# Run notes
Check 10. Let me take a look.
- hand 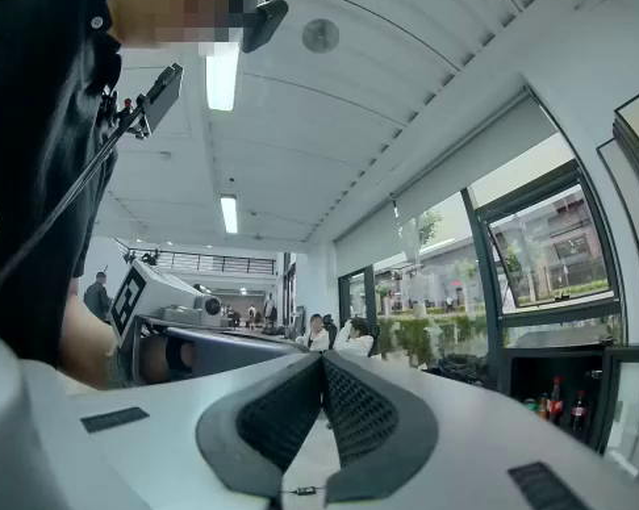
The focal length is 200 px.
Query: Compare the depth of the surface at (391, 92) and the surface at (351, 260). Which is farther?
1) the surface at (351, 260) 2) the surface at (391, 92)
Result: 1
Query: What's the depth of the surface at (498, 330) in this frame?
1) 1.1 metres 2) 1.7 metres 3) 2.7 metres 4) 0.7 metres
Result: 1
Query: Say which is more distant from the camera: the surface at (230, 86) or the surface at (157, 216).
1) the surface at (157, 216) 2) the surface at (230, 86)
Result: 1
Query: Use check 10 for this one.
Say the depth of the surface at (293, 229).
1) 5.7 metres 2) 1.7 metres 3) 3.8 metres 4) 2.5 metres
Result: 3
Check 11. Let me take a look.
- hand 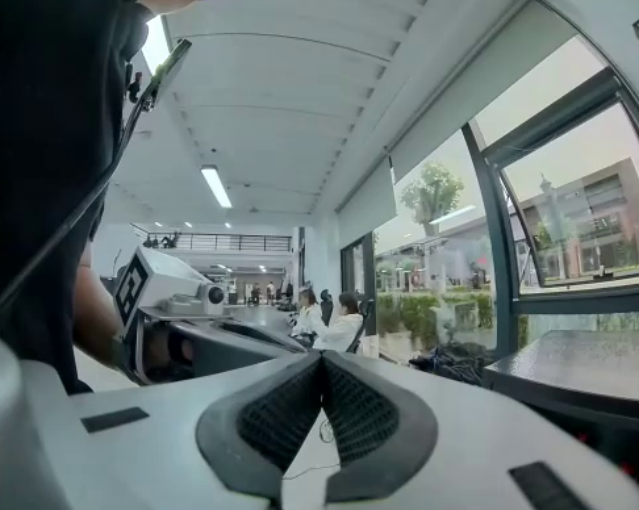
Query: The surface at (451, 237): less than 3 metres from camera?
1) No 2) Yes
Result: 2
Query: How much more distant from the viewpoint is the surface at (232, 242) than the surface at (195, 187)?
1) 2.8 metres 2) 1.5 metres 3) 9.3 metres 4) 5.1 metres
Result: 2
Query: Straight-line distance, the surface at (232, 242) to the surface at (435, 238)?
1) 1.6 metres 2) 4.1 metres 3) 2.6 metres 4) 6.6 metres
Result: 2
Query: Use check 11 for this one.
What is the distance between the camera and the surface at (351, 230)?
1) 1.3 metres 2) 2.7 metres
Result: 2
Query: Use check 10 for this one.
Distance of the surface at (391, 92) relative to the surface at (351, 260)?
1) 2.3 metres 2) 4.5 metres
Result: 1
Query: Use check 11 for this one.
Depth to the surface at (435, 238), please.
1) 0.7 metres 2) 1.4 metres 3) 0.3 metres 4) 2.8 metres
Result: 2
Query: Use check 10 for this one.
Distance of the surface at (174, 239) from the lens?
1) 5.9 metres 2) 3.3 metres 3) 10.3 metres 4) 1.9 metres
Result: 2
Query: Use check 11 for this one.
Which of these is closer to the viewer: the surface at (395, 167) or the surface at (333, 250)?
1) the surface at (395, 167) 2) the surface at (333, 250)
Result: 1
